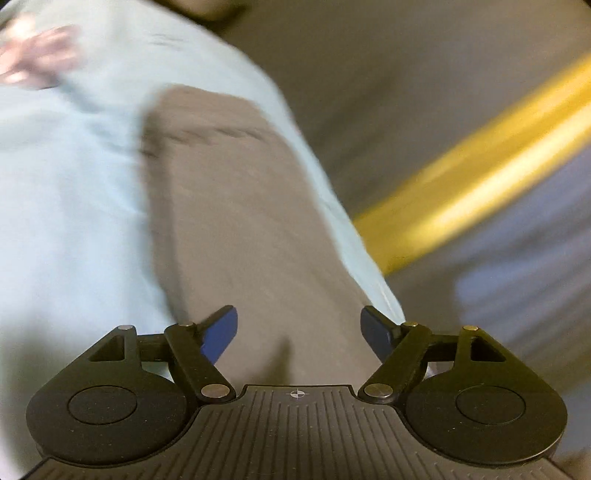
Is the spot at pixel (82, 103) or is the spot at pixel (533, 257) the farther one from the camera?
the spot at pixel (533, 257)
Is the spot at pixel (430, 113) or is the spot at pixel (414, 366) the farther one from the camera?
the spot at pixel (430, 113)
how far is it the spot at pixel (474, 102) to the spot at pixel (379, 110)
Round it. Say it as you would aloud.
forty-five centimetres
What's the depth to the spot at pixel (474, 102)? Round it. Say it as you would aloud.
ninety-one centimetres
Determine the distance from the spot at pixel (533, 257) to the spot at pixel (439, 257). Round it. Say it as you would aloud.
fifty-two centimetres
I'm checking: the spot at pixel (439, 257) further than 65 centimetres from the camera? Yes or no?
yes
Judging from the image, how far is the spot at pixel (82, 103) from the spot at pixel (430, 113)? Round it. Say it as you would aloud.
one hundred twenty-two centimetres
